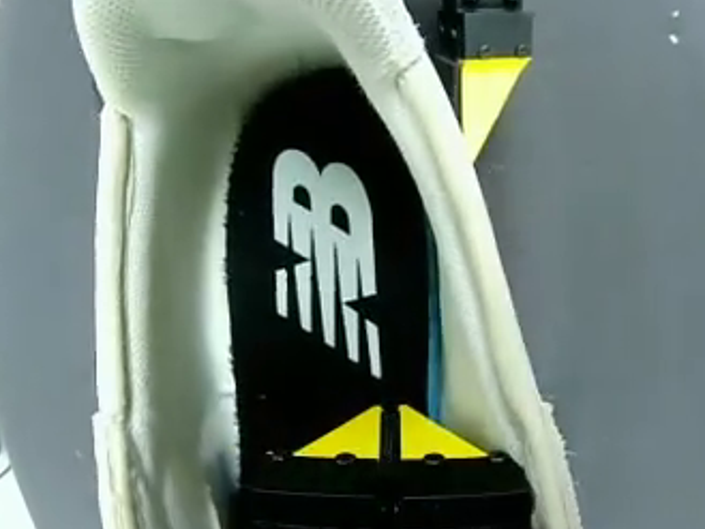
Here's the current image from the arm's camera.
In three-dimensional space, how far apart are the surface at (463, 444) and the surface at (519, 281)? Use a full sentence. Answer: The actual distance between the surface at (463, 444) and the surface at (519, 281) is close to 7.6 centimetres.
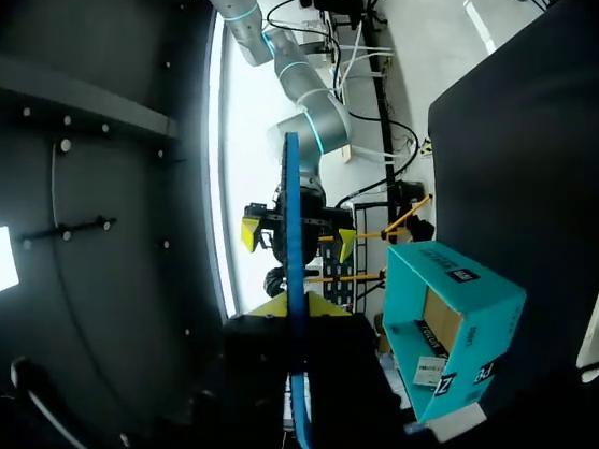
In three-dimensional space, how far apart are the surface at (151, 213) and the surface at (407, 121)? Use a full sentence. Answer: The actual distance between the surface at (151, 213) and the surface at (407, 121) is close to 349.9 centimetres.
